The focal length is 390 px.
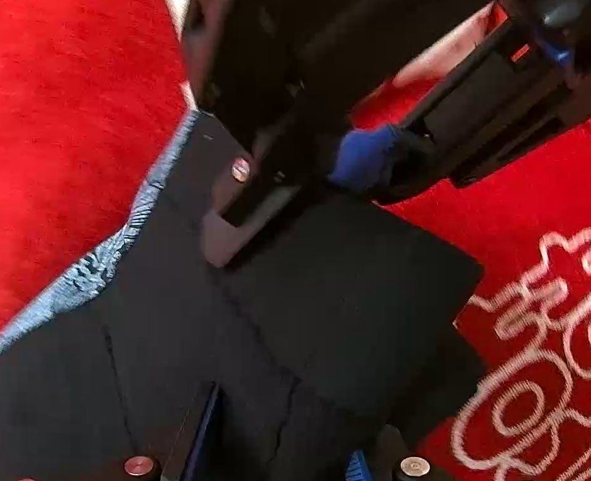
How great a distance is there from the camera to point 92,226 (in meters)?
0.255

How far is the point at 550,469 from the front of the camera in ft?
0.466

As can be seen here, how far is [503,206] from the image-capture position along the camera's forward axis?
0.232 m

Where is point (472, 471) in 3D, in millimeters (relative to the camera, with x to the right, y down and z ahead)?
(89, 110, 153)

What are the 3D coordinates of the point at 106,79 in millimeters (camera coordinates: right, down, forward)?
(-130, -117, 235)

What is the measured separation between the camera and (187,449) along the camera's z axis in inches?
3.15

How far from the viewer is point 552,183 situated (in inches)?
9.26

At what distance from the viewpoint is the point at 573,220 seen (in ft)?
0.702

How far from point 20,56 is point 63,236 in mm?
141

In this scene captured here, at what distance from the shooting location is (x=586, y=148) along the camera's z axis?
249mm

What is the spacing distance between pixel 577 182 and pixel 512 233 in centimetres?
8.3

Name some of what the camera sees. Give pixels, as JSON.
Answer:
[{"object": "dark folded pants", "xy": [225, 340]}]

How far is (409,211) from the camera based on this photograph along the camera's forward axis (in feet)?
0.807
